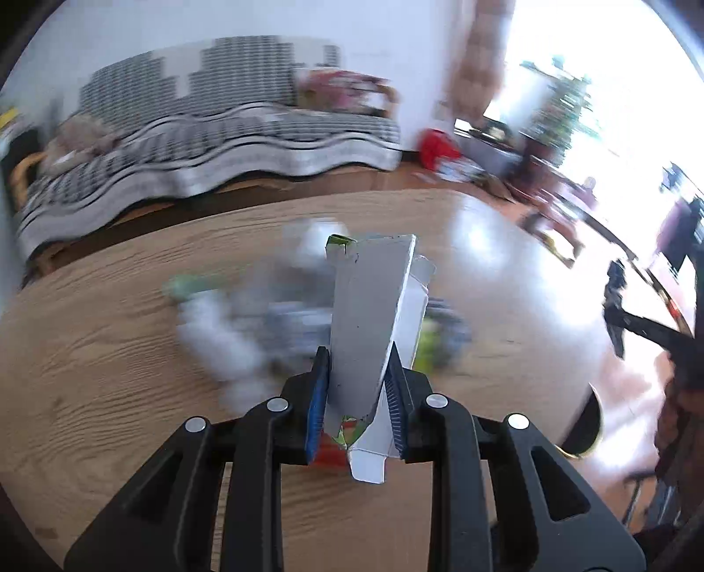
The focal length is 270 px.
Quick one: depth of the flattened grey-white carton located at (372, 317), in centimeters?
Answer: 10.1
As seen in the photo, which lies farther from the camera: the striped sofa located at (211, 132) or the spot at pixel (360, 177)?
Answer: spot at pixel (360, 177)
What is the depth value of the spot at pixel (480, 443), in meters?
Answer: 0.062
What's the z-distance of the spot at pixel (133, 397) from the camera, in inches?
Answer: 7.2
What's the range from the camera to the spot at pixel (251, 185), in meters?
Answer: 0.873
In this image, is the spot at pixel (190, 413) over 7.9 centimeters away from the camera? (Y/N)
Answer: Y.
